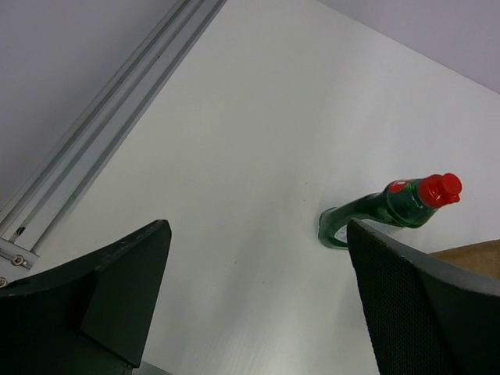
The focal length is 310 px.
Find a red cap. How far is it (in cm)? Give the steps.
Position in the image: (440, 191)
Edges: (435, 174), (445, 204)
Size in the image = √((445 − 435)² + (204 − 174)²) = 32 px
Real size ≈ 2.8 cm
Depth = focal length × real size / size in the image = 310 × 2.8 / 32 = 27.1 cm
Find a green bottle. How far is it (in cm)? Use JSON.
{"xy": [407, 203], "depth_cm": 29.2}
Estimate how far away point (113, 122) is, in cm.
46.3
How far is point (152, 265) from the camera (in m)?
0.13
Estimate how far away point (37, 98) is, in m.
0.40
